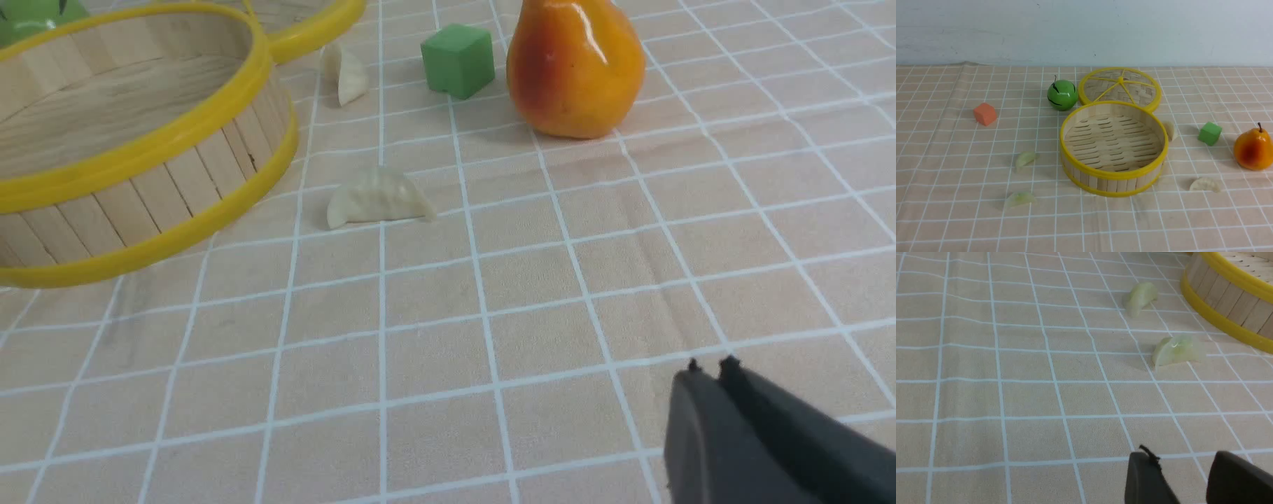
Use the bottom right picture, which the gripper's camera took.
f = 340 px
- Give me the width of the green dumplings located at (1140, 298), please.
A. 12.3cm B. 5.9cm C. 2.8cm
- C
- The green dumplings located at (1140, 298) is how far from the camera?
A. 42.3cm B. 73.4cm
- A
